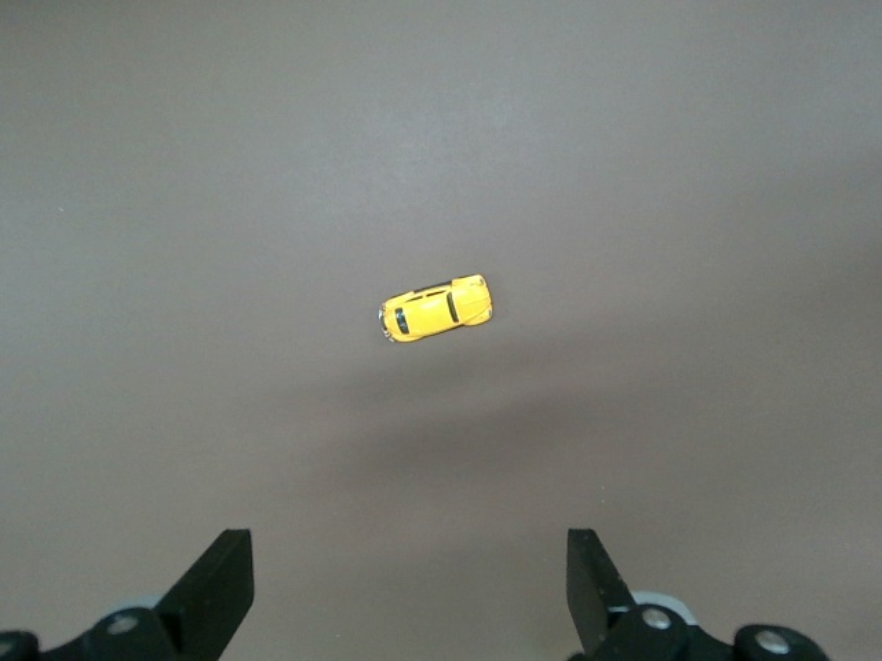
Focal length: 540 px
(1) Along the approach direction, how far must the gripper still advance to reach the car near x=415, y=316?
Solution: 0.346 m forward.
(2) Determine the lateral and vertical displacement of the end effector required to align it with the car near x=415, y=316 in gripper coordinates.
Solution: 0.018 m left / 0.051 m up.
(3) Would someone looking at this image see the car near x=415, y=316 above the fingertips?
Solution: Yes.
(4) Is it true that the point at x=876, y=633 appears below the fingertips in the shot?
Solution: Yes.
